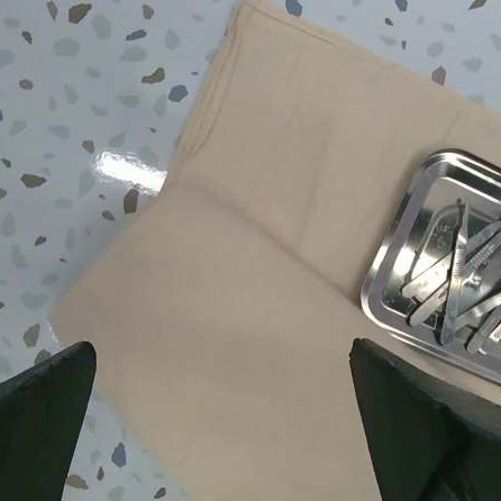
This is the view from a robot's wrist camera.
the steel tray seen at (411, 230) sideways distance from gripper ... right 146 millimetres
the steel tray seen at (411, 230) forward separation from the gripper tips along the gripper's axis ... 187 millimetres
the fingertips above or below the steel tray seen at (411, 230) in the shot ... below
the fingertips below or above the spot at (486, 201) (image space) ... below
